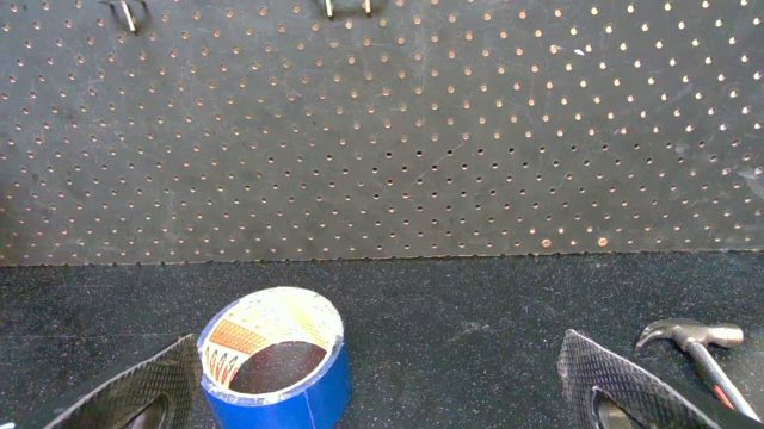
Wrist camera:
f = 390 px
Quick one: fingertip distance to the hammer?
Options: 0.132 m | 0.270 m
0.270 m
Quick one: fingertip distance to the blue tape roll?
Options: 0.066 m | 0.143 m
0.143 m
